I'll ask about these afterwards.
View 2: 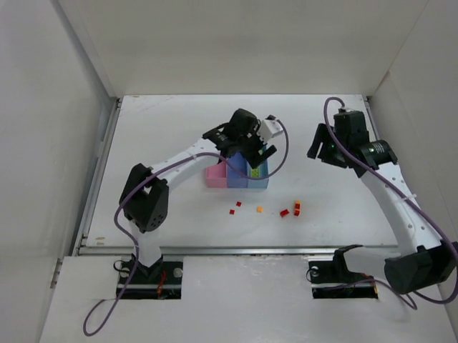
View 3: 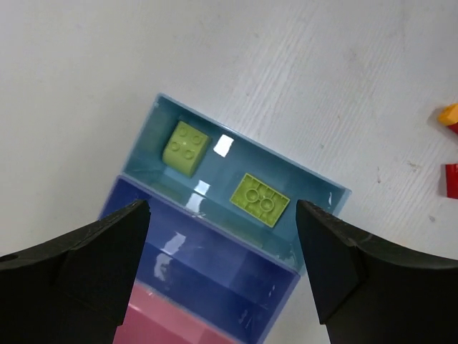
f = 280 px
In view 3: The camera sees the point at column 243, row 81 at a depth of 28.4 cm.
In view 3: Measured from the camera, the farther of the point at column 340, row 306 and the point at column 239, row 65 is the point at column 239, row 65.
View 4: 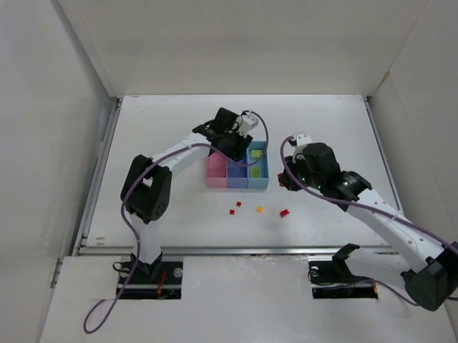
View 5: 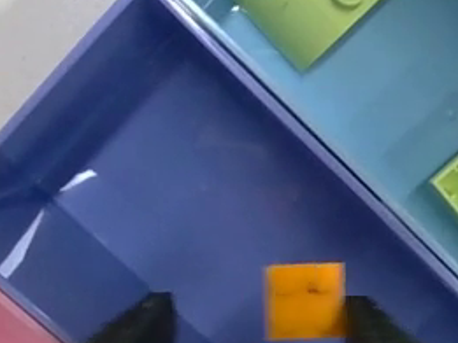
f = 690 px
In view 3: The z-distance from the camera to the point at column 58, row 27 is 31.1 cm.
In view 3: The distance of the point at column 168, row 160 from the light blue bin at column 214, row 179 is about 5.1 cm.
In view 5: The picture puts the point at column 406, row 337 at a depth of 11.1 cm.
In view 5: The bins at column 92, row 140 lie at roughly 21.8 cm from the camera.
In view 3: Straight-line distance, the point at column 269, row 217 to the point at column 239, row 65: 15.5 cm.
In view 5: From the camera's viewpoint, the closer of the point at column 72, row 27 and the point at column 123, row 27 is the point at column 123, row 27.
